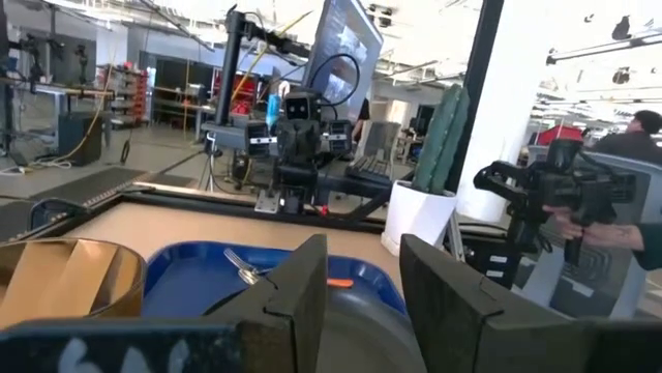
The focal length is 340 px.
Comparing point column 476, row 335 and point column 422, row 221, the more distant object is point column 422, row 221.
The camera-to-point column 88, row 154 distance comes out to four hundred forty-eight centimetres.
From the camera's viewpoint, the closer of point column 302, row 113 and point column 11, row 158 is point column 302, row 113.
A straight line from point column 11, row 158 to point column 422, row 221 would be five hundred twenty-two centimetres long.
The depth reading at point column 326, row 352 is thirty-four centimetres.
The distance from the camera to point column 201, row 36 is five hundred fifty-nine centimetres.
